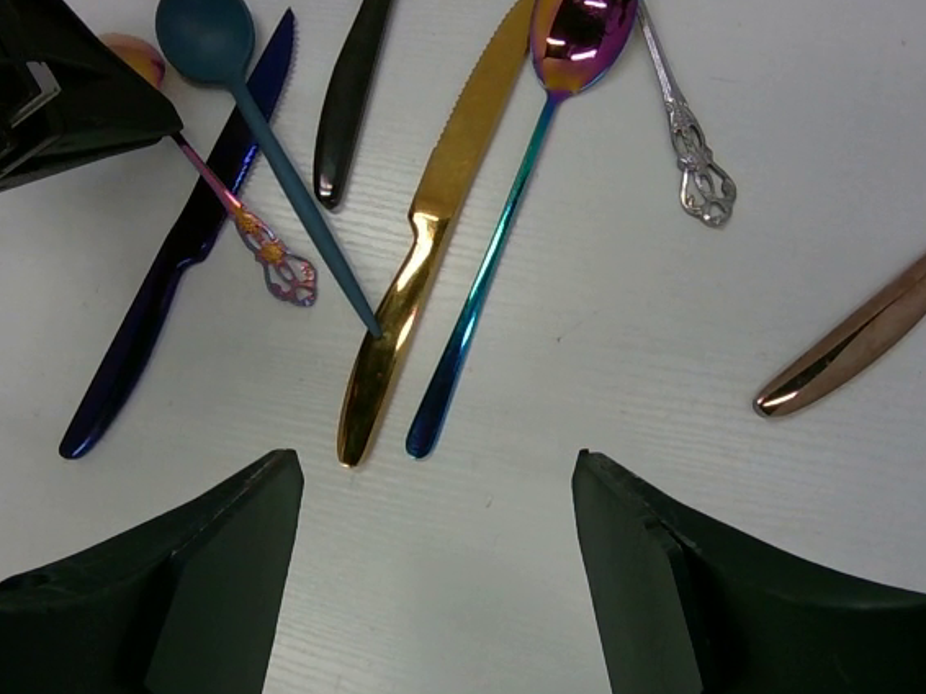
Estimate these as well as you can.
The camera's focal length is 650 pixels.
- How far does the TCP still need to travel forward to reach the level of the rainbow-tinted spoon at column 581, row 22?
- 17.8 cm
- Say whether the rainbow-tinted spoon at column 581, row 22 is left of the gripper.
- no
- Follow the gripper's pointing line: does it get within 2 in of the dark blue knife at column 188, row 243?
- no
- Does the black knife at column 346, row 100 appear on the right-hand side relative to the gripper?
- no
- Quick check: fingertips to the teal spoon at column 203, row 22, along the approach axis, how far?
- 20.3 cm
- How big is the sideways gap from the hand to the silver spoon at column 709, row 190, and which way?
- right: 10.4 cm
